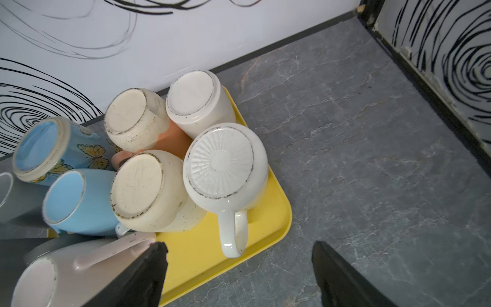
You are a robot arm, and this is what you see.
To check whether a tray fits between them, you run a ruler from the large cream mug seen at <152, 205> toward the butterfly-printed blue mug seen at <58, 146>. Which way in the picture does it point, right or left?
Left
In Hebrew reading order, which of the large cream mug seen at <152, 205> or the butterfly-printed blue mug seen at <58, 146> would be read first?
The large cream mug
